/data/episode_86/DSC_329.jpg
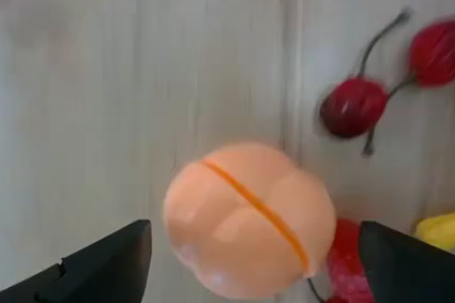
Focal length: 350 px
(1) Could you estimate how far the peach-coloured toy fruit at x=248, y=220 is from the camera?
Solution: 10.0 cm
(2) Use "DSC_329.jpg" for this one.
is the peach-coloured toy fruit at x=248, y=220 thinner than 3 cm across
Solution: no
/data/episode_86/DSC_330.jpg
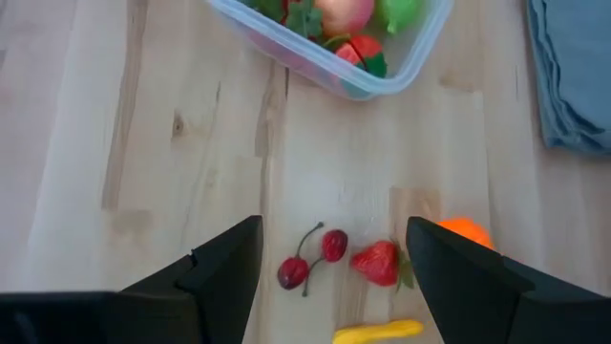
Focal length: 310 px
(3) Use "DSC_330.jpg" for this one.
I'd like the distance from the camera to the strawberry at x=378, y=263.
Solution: 21.6 cm
